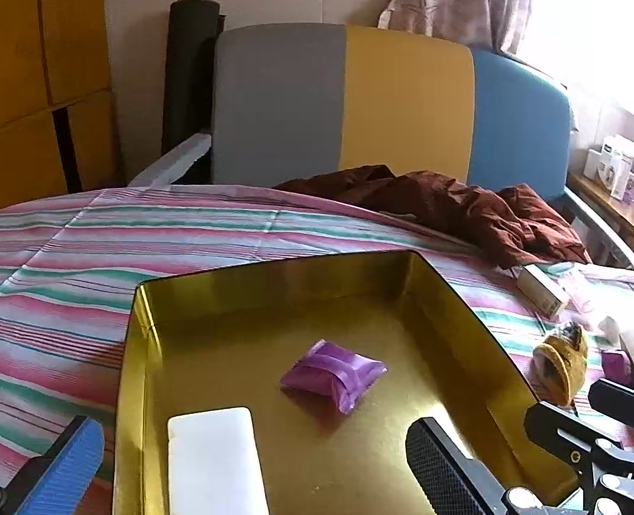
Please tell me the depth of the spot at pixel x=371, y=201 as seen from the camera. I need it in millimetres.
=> ~588 millimetres
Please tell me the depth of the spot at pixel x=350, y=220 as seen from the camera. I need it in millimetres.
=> ~528 millimetres
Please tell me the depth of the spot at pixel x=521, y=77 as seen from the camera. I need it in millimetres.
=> ~900 millimetres
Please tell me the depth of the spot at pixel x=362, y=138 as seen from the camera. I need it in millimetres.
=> ~984 millimetres
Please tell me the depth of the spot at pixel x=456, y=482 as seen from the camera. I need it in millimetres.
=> ~75 millimetres
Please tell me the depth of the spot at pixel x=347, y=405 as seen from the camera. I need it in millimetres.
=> ~239 millimetres
